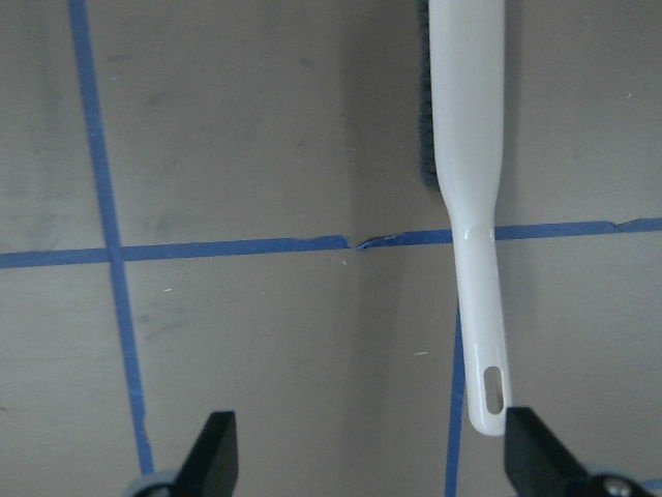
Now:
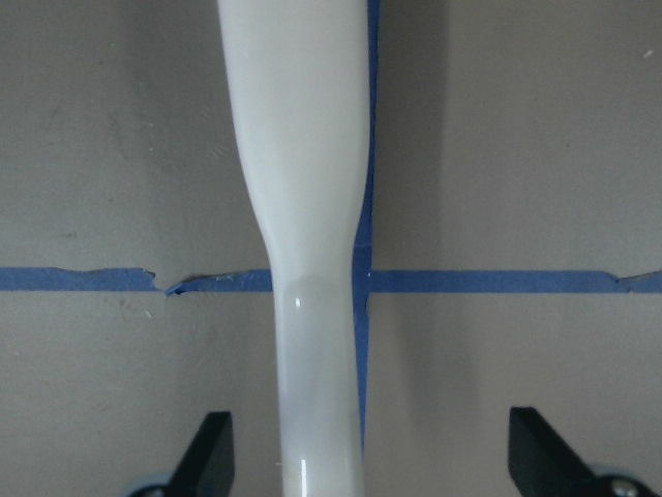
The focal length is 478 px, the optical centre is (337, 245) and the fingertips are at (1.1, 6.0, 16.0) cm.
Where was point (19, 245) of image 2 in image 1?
[270, 225]
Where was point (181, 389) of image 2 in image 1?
[362, 310]
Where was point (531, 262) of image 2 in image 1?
[566, 217]
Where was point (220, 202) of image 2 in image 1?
[390, 193]
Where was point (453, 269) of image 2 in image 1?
[524, 224]
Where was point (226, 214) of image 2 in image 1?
[393, 200]
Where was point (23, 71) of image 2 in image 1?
[284, 122]
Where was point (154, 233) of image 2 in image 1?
[350, 213]
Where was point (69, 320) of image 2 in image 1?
[296, 269]
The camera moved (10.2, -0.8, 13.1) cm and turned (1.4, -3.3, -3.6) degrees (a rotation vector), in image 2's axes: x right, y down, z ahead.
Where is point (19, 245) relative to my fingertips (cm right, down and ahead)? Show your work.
In image 1: (270, 225)
Lens distortion: small
Corrected for the turn = (270, 225) rotated by (-1.4, 3.3, 3.6) degrees = (299, 233)
Parallax in x = 299 - 19 = 280 px
Pixels from centre = 299 - 337 = -38 px
Depth = (focal length * move right - pixels from centre * move ahead) / parallax = (478 * 10.2 - (-38) * 13.1) / 280 = (4875.6 - (-497.8)) / 280 = 5373.4 / 280 = 19.2 cm
Right of the camera = (x - centre x) * depth / focal length = (19 - 337) * 19.2 / 478 = -12.8 cm
Down from the camera = (y - centre y) * depth / focal length = (245 - 245) * 19.2 / 478 = 0.0 cm
From the fingertips = (right, down, depth) - fingertips = (-12.8, 0.0, 19.2) - (1.1, 6.0, 16.0) = (-13.9, -6.0, 3.2) cm
Between the fingers? no
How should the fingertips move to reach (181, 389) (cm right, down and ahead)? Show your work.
In image 1: (362, 310)
Lens distortion: small
Corrected for the turn = (362, 310) rotated by (-1.4, 3.3, 3.6) degrees = (385, 325)
Parallax in x = 385 - 181 = 204 px
Pixels from centre = 385 - 337 = 48 px
Depth = (focal length * move right - pixels from centre * move ahead) / parallax = (478 * 10.2 - 48 * 13.1) / 204 = (4875.6 - 628.8) / 204 = 4246.8 / 204 = 20.8 cm
Right of the camera = (x - centre x) * depth / focal length = (181 - 337) * 20.8 / 478 = -6.8 cm
Down from the camera = (y - centre y) * depth / focal length = (389 - 245) * 20.8 / 478 = 6.3 cm
From the fingertips = (right, down, depth) - fingertips = (-6.8, 6.3, 20.8) - (1.1, 6.0, 16.0) = (-7.9, 0.3, 4.8) cm
Between the fingers? no
